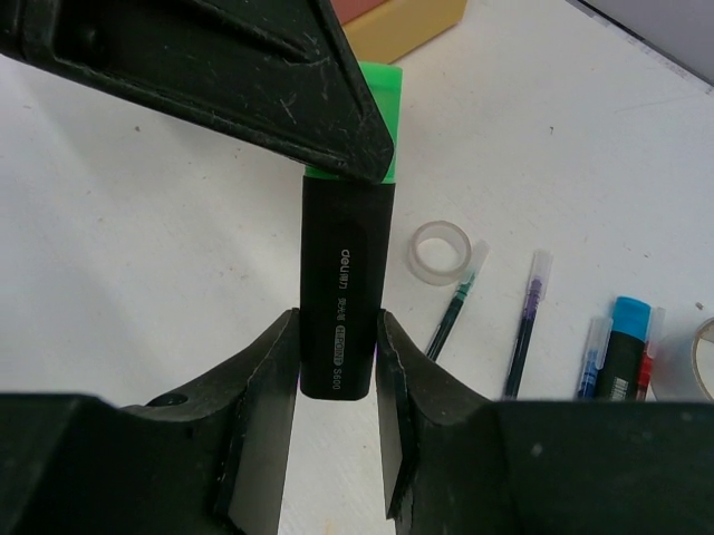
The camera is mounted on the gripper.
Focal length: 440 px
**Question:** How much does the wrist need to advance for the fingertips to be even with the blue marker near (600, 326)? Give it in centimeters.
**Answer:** 10.4 cm

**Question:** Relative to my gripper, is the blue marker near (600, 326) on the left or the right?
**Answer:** Right

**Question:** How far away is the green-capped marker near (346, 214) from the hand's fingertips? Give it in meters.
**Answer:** 0.039 m

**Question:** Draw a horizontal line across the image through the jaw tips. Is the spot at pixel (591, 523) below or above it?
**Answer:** Below

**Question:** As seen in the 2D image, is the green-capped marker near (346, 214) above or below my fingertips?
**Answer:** Above

